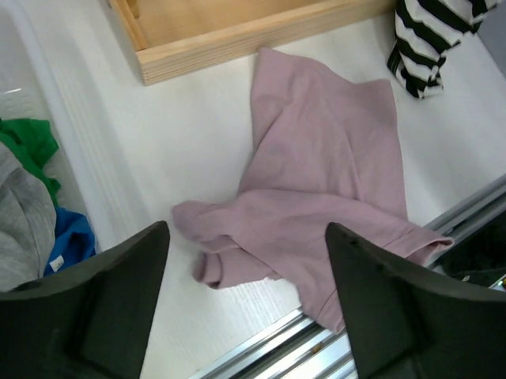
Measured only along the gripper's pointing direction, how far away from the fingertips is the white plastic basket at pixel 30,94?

Close to 24.5 centimeters.

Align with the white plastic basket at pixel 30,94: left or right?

Left, I think.

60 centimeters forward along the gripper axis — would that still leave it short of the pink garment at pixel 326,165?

no

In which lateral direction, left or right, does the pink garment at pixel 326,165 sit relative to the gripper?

That's right.

